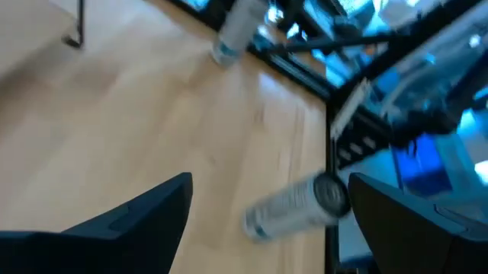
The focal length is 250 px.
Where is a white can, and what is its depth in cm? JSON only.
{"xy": [309, 205], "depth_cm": 25.6}
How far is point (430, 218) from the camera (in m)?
0.065
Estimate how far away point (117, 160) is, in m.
0.318
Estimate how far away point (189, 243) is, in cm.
31.5
